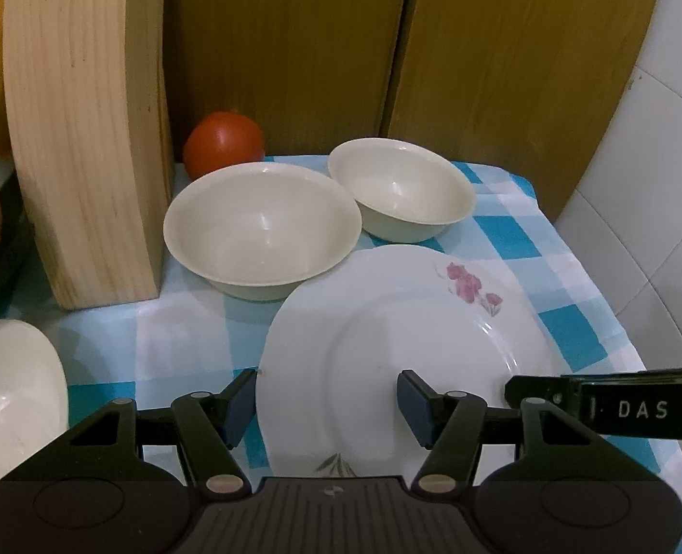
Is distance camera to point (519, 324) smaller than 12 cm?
nope

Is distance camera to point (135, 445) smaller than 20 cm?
yep

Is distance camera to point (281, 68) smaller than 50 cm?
yep

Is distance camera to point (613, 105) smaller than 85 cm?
yep

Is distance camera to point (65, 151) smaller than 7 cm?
nope

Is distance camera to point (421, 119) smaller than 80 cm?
yep

